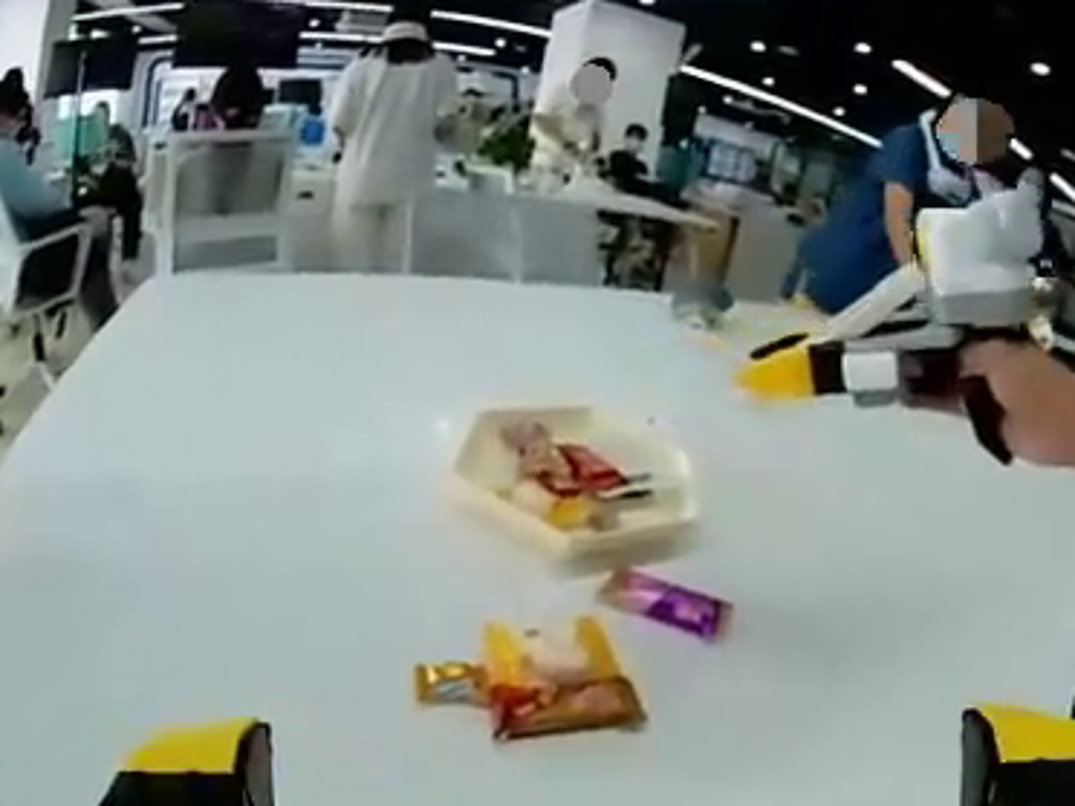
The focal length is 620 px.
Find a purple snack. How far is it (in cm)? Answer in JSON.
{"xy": [631, 590], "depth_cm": 41.0}
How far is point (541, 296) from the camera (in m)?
1.09
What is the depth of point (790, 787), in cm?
29.2
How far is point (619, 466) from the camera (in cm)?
56.1
